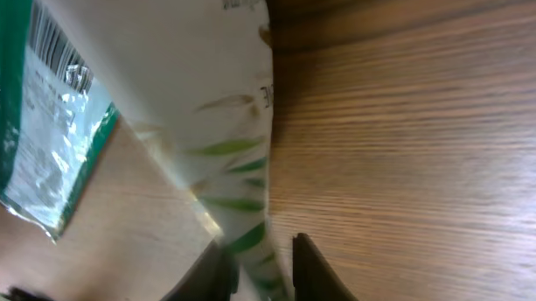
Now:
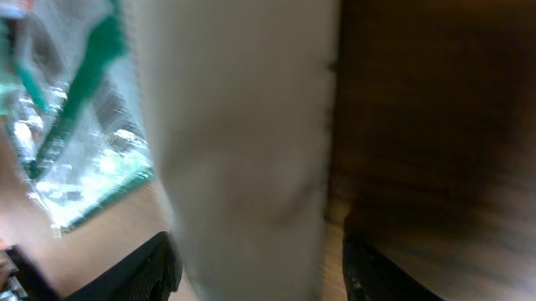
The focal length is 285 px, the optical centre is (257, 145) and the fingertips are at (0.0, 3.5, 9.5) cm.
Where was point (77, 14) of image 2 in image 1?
out of view
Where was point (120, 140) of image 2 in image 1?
[77, 73]
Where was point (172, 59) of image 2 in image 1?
out of view
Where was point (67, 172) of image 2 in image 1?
[32, 160]
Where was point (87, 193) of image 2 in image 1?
[63, 168]
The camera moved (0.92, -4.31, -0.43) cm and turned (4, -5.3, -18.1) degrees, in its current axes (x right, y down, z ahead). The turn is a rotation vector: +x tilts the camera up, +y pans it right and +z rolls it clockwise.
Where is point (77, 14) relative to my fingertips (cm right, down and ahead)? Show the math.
In image 1: out of view, so can't triangulate
Depth ≈ 13.8 cm
Right of the camera = (x - centre x) · depth / focal length = (77 - 257) · 13.8 / 285 = -8.7 cm
Down from the camera = (y - centre y) · depth / focal length = (14 - 145) · 13.8 / 285 = -6.3 cm
Offset = (right, down, depth) - fingertips = (-8.7, -6.3, 13.8) - (0.0, 3.5, 9.5) = (-8.7, -9.8, 4.3) cm
If I closed now, would that point be between the fingertips? no
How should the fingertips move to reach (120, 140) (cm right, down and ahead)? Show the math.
In image 1: (77, 73)
Lens distortion: small
Corrected for the turn = (77, 73) rotated by (-4, 5.3, 18.1) degrees = (140, 52)
Parallax in y = 52 - 140 = -88 px
Pixels from centre = 52 - 145 = -93 px
Depth = (focal length · move down - pixels from centre · move ahead) / parallax = (285 · (-4.31) - (-93) · (-0.43)) / (-88) = (-1228.35 - 39.99) / (-88) = -1268.34 / (-88) = 14.4 cm
Right of the camera = (x - centre x) · depth / focal length = (120 - 257) · 14.4 / 285 = -6.9 cm
Down from the camera = (y - centre y) · depth / focal length = (140 - 145) · 14.4 / 285 = -0.3 cm
Offset = (right, down, depth) - fingertips = (-6.9, -0.3, 14.4) - (0.0, 3.5, 9.5) = (-6.9, -3.8, 4.9) cm
If I closed now, would that point be between the fingertips? no
